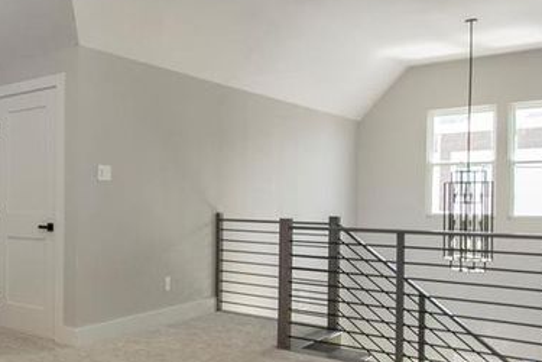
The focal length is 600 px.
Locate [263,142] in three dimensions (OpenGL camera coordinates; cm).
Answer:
(-13, 40, -694)

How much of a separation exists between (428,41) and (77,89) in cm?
432

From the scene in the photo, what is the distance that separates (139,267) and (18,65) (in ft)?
6.54

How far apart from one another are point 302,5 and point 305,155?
234 centimetres

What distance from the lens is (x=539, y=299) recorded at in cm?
813

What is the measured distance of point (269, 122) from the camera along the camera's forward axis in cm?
706

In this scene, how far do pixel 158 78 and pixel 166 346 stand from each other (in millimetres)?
2372

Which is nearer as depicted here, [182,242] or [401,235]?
[401,235]

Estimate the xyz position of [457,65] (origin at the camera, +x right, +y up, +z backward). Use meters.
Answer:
(2.30, 1.42, -8.56)

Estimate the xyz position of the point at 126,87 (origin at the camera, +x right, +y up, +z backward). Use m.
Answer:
(-1.23, 0.77, -5.03)

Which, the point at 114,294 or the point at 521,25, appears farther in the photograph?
the point at 521,25

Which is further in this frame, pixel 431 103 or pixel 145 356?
pixel 431 103

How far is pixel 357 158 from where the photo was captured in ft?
29.9

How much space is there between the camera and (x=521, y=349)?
831 cm

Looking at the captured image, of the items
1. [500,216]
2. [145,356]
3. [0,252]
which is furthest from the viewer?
[500,216]

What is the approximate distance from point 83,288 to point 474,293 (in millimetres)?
5762

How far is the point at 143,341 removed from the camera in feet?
15.0

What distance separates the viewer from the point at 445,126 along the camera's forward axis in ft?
28.4

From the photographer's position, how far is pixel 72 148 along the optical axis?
14.9 ft

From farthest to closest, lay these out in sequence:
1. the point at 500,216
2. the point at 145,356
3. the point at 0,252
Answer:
the point at 500,216
the point at 0,252
the point at 145,356

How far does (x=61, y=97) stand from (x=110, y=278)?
4.93ft

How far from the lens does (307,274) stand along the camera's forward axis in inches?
301

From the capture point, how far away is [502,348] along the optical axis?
27.3 feet
